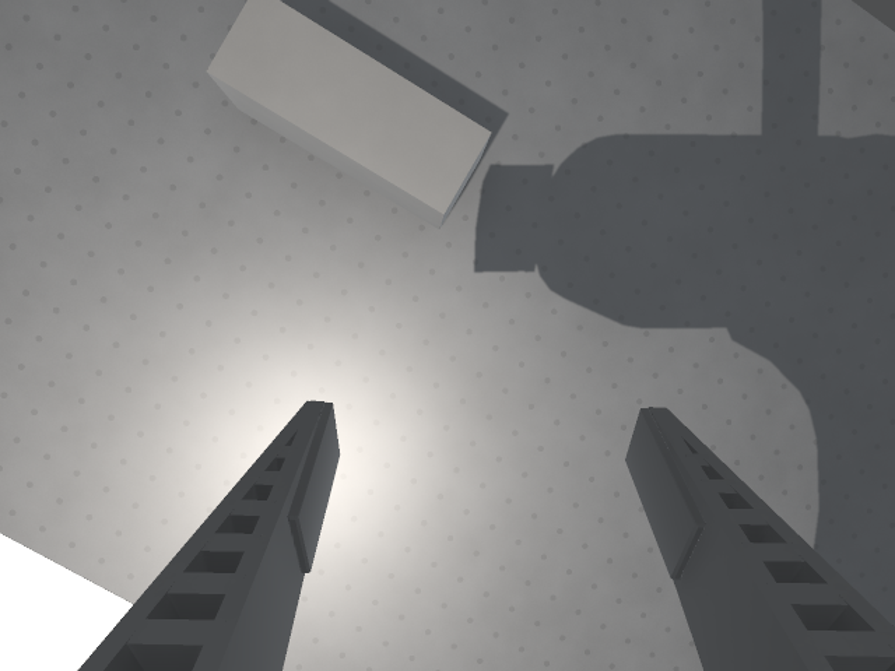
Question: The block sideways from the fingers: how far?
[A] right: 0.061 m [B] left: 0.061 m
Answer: [B]

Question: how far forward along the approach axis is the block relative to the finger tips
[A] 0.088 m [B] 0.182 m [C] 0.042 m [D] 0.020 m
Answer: [B]

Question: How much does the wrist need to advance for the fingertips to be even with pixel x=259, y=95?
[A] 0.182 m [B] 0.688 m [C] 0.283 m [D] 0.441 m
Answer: [A]

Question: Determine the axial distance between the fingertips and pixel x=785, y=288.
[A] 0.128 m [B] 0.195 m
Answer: [B]

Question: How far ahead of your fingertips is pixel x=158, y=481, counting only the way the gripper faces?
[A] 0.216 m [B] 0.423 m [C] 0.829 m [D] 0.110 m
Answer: [D]

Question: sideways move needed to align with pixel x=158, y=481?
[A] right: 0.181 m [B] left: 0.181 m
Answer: [B]

